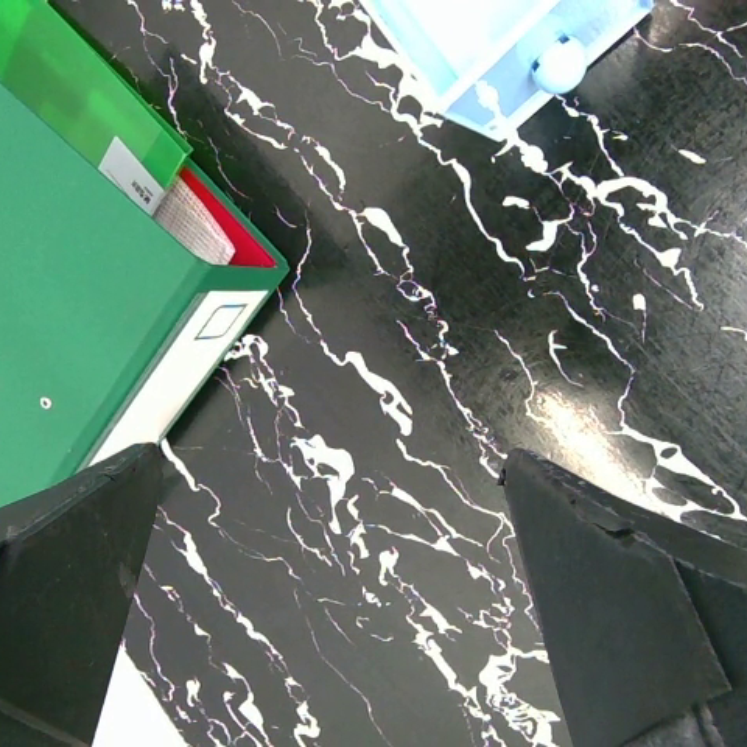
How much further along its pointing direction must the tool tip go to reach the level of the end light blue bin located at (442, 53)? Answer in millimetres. The end light blue bin located at (442, 53): 202 mm.
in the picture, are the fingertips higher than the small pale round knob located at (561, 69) No.
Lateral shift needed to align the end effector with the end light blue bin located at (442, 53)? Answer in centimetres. From here, 4.6 cm right.
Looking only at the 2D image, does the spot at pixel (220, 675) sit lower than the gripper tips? Yes.
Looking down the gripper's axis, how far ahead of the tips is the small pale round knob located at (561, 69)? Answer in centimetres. Still 14.0 cm.
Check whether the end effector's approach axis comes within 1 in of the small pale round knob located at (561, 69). No.
